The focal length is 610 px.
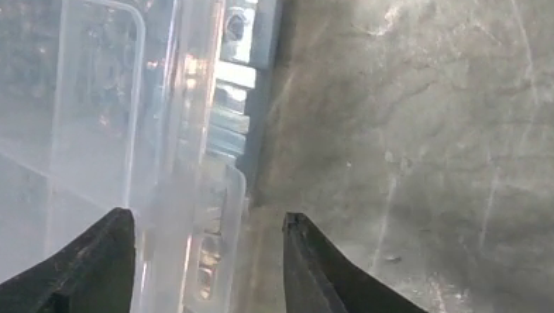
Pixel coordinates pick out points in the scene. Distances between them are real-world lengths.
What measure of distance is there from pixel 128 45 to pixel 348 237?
0.077 metres

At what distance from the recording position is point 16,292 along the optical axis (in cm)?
8.8

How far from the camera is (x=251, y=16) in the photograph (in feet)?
0.559

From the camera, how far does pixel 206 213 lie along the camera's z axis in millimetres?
185

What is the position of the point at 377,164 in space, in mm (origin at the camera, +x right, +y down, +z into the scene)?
(26, 2, 161)

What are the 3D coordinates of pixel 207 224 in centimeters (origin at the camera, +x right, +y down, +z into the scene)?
(-2.1, 2.1, 18.6)

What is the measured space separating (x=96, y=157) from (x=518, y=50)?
11.2cm

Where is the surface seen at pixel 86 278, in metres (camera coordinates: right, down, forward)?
(-0.030, 0.019, 0.095)

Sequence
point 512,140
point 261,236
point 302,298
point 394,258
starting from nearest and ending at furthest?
point 302,298, point 512,140, point 394,258, point 261,236

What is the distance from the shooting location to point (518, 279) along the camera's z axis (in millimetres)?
144

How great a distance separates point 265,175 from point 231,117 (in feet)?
0.065

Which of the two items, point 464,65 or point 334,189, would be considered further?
point 334,189

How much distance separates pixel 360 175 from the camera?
0.537 ft

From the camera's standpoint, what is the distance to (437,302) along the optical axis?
6.15 inches

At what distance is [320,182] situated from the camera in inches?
6.74

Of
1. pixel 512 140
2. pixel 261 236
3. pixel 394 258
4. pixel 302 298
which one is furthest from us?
pixel 261 236

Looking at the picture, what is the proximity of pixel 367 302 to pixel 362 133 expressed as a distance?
7.8 cm

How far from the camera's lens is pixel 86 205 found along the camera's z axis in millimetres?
177

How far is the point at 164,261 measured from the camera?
155mm

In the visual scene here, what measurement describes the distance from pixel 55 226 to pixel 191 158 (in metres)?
0.064

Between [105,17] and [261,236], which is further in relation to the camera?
[261,236]

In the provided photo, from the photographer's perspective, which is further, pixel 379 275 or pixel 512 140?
pixel 379 275

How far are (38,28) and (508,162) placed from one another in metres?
0.135
